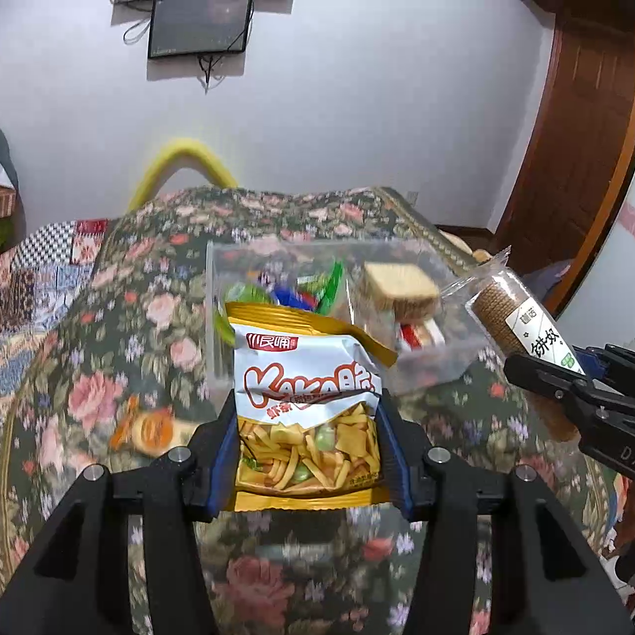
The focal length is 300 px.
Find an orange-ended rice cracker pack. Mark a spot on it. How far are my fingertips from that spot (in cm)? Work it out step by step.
Where the fingertips would meet: pixel (311, 398), depth ≈ 13.1 cm
Orange-ended rice cracker pack: pixel (306, 371), depth ≈ 10.0 cm
Forward = object depth − fingertip depth = 10.0 − 13.1 = -3.1 cm
Right of the fingertips ≈ -0.2 cm
Down from the fingertips ≈ -1.8 cm
Straight-line distance = √(forward² + right² + down²) = √((-3.1)² + (-0.2)² + (-1.8)²) = 3.6 cm
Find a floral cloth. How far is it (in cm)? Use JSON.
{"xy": [339, 576], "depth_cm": 15.3}
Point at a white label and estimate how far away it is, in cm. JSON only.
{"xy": [533, 328], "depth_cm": 13.2}
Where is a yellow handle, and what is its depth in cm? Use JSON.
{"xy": [180, 148], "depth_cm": 107.6}
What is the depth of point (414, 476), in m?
0.07
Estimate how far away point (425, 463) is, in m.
0.07
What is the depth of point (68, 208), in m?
1.03
